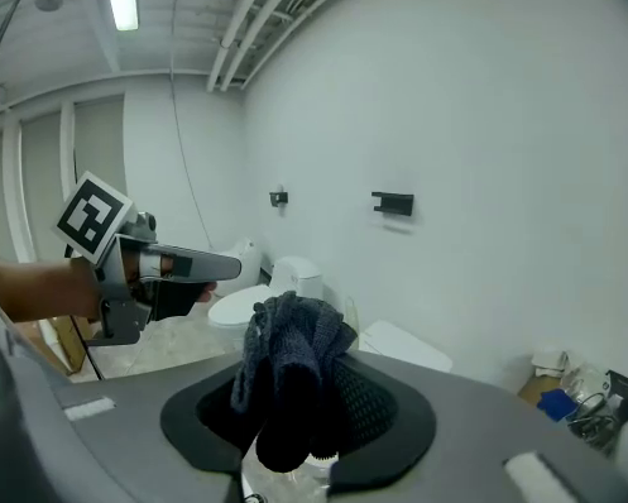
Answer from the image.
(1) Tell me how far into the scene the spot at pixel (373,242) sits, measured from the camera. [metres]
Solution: ~1.051 m.
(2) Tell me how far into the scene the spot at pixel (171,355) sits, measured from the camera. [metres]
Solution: ~1.145 m.
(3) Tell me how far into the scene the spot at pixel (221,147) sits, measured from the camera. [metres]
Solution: ~2.248 m.
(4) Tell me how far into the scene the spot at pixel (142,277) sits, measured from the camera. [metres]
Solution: ~0.148 m.
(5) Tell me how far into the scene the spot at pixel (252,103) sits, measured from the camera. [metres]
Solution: ~2.008 m.
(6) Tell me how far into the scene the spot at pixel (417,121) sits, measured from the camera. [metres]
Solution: ~0.706 m.
